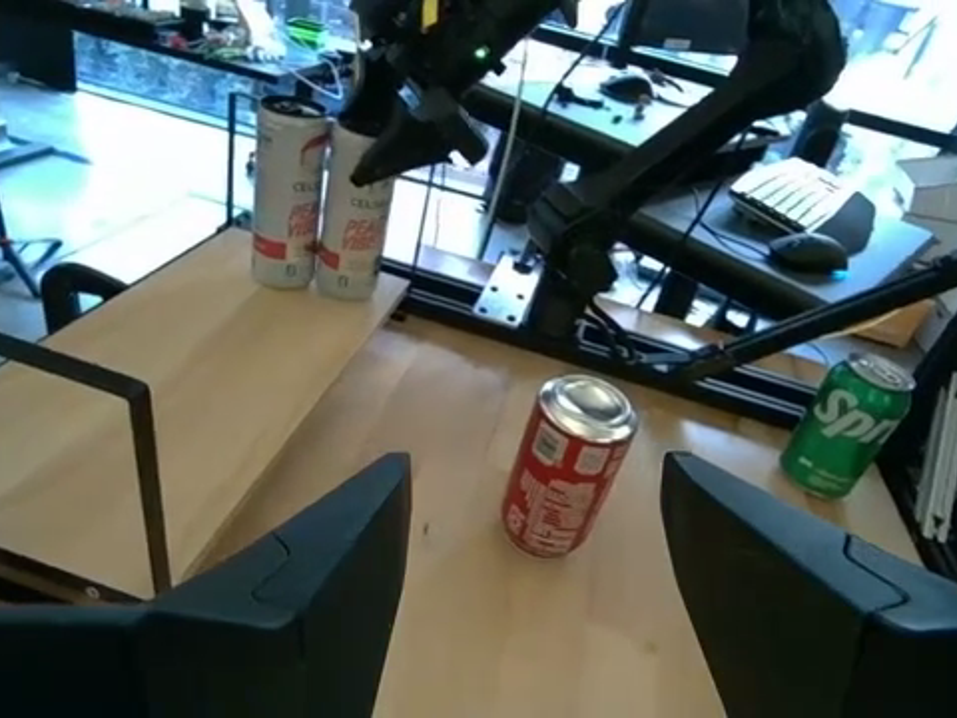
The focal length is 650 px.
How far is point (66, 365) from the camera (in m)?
0.24
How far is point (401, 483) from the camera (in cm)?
9.2
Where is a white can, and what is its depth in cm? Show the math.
Pixel: (355, 216)
Edges: (325, 209), (388, 217)
Span in the image = sqrt((388 - 325)^2 + (217 - 209)^2) = 64 px
Real span ≈ 5.3 cm
Depth = focal length * real span / span in the image = 650 * 5.3 / 64 = 53.8 cm
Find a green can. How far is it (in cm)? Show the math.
Pixel: (860, 405)
Edges: (801, 487), (889, 361)
Span in the image = sqrt((889 - 801)^2 + (487 - 361)^2) = 154 px
Real span ≈ 13.0 cm
Depth = focal length * real span / span in the image = 650 * 13.0 / 154 = 54.9 cm
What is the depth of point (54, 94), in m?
3.56
